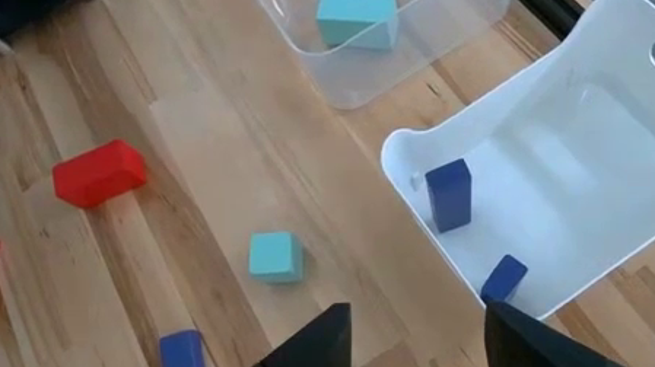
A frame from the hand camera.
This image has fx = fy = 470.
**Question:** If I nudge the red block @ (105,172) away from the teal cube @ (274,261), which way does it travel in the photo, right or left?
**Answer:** left

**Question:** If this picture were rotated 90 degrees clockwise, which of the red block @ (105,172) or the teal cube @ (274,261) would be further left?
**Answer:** the teal cube

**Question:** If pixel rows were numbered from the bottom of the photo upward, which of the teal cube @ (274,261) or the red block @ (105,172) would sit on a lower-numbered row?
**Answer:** the teal cube

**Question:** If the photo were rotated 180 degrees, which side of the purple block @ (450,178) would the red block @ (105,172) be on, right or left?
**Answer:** right

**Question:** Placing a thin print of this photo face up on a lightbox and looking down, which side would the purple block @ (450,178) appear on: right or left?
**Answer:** right

